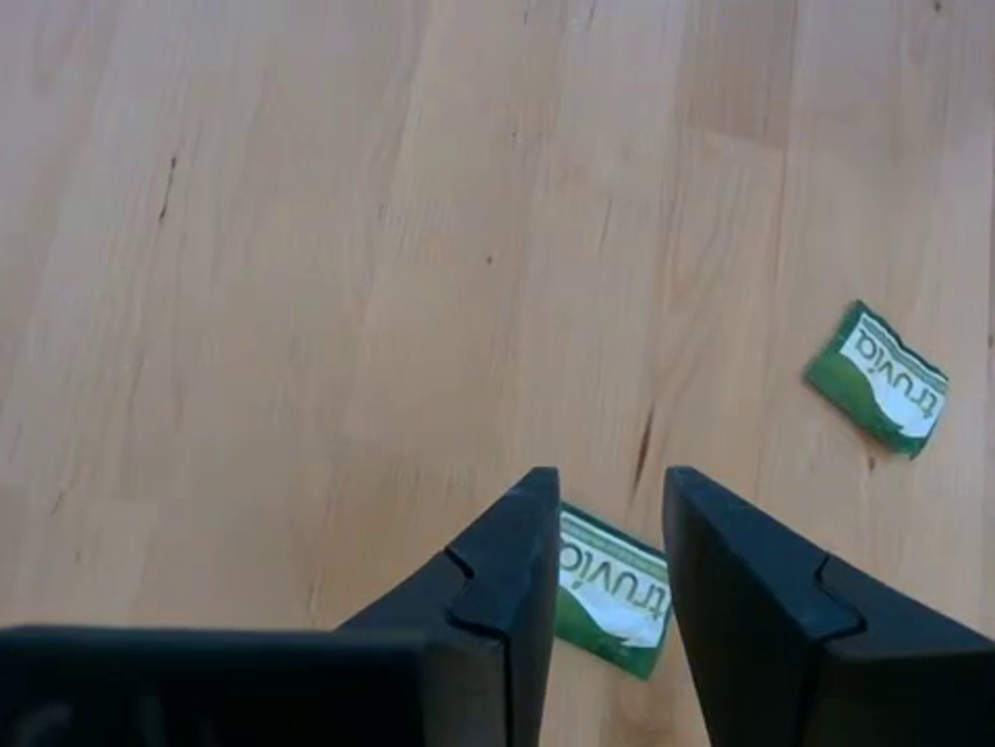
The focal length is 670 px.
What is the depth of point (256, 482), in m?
0.199
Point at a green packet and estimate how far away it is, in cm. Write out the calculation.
Pixel: (869, 374)
Edges: (834, 341), (934, 427)
Apparent size = sqrt((934 - 834)^2 + (427 - 341)^2) = 132 px
Physical size ≈ 5.2 cm
Depth = focal length * physical size / apparent size = 670 * 5.2 / 132 = 26.4 cm
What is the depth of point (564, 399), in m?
0.224
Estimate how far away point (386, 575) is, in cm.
20.3
